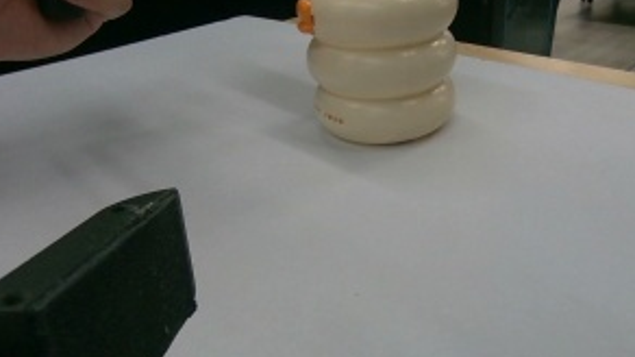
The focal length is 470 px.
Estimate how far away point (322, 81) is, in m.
0.31
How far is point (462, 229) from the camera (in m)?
0.24
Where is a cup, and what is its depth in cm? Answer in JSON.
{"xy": [383, 44], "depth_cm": 28.2}
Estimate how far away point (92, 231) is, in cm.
6.9
